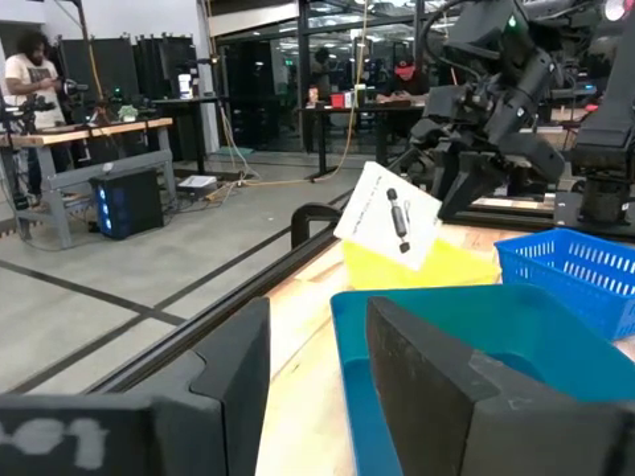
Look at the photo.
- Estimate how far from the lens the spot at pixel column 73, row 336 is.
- The camera is 189.4 centimetres from the spot at pixel column 73, row 336.
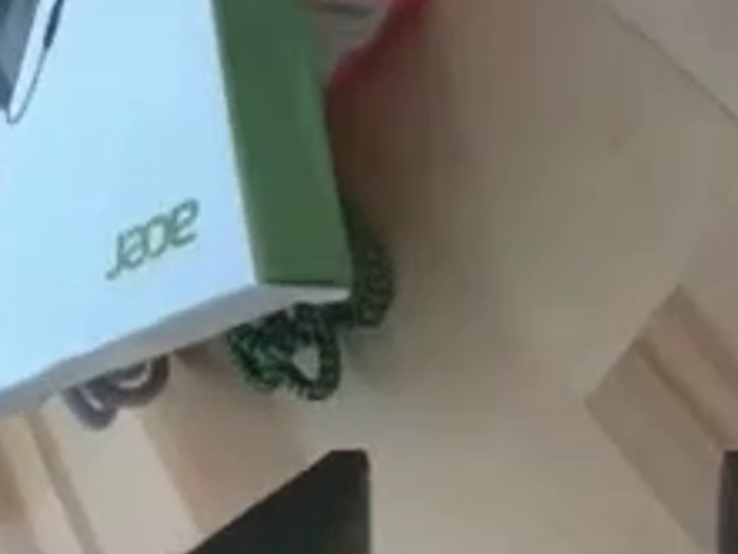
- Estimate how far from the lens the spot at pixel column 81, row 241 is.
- The camera is 15.2 centimetres from the spot at pixel column 81, row 241.
